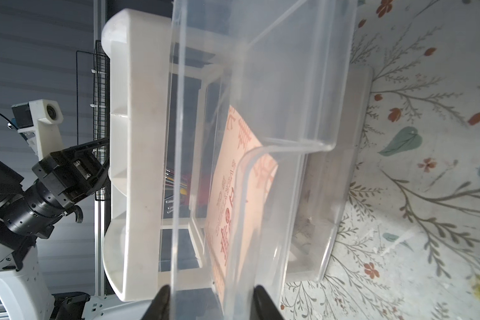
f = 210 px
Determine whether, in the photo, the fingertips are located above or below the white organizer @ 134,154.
Below.
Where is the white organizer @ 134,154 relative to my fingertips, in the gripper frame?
Left 5.7 cm / up 3.5 cm / forward 7.5 cm.
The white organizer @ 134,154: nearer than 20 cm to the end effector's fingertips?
Yes.
